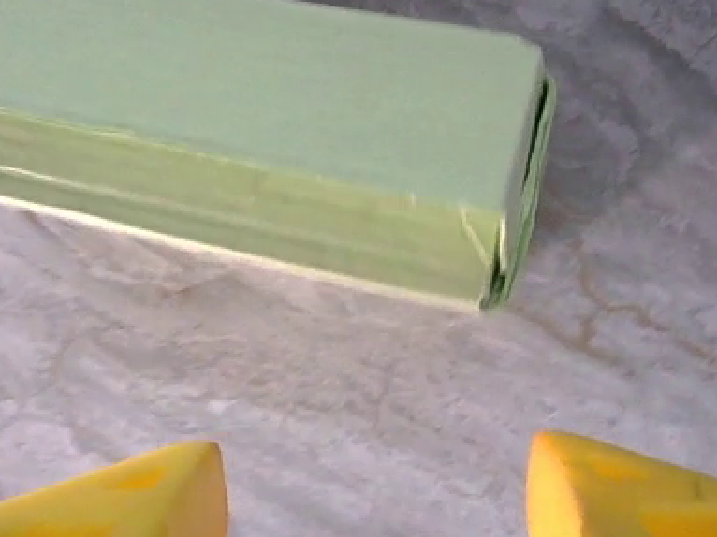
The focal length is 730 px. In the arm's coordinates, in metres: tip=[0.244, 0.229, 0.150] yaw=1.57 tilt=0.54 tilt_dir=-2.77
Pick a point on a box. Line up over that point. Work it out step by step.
Box: at (180, 103)
Spot straight below the gripper: (471, 336)
Gap right in the image ≈ -0.041 m
Gap up in the image ≈ 0.055 m
Image right, in the arm's axes = (cos(yaw), sin(yaw)) = (cos(1.57), sin(1.57)) = (0.001, 1.000)
Image up, in the arm's axes = (-sin(yaw), cos(yaw)) = (-1.000, 0.001)
Move = gap right × image right + gap up × image up = -0.041 × (0.001, 1.000) + 0.055 × (-1.000, 0.001) = (-0.055, -0.041) m
New position = tip + move = (0.244, 0.229) + (-0.055, -0.041) = (0.189, 0.188) m
Length of the move = √((-0.055)² + (-0.041)²) = 0.069 m
Lined up already (within 0.02 m)? 0.069 ≥ 0.02, so no
